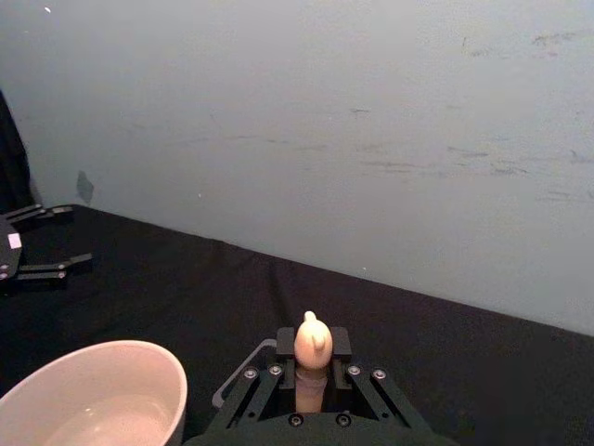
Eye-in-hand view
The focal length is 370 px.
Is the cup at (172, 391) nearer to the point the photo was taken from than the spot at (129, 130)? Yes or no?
Yes
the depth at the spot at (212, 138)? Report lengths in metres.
Its depth is about 0.540 m.
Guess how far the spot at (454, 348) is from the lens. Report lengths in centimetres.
Roughly 36.8 cm.
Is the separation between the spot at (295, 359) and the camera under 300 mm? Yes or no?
Yes
